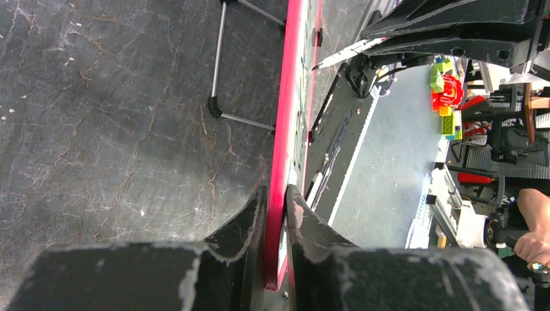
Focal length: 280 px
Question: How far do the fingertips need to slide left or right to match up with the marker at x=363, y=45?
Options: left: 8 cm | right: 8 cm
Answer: right: 8 cm

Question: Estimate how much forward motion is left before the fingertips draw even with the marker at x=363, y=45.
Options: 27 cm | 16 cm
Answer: 16 cm

